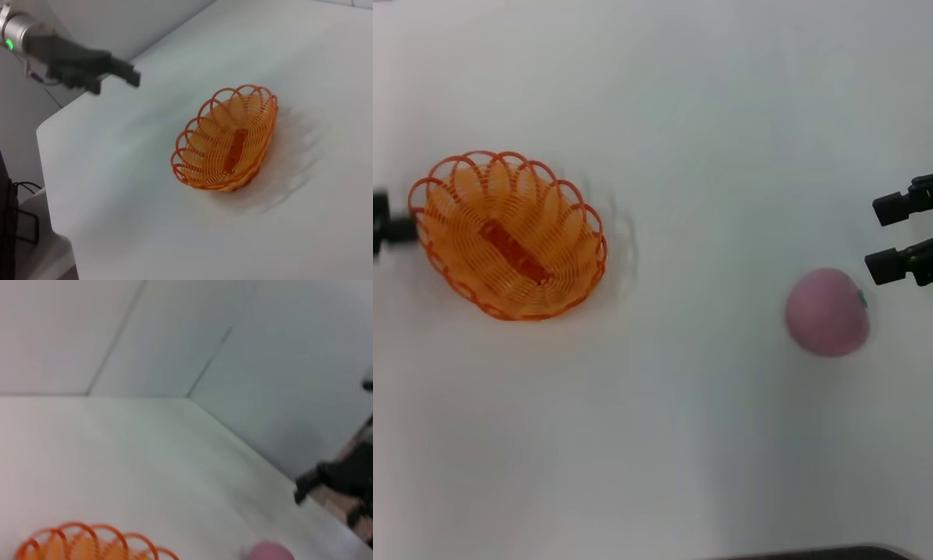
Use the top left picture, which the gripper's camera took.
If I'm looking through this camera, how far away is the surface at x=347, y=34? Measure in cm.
55 cm
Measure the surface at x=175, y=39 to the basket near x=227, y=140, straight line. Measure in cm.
45 cm
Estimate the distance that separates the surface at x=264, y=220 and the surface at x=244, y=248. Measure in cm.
4 cm
